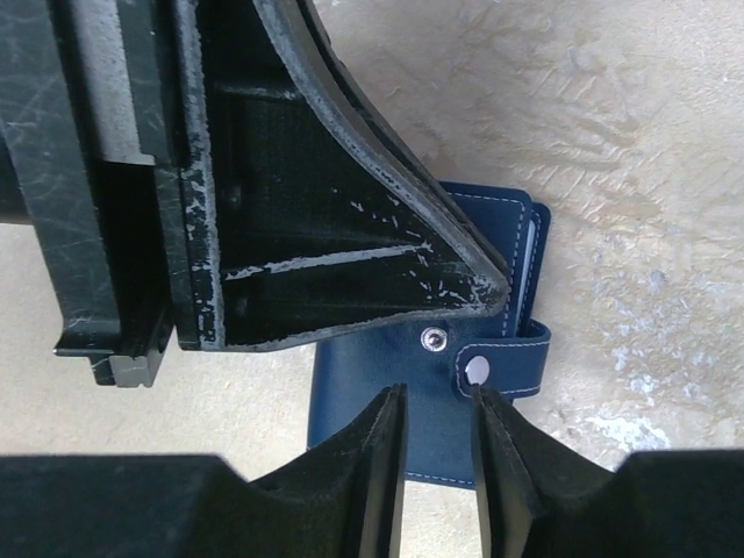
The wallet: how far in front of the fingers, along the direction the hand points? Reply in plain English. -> The approach-axis offset between the TCP and the wallet is 2.6 centimetres.
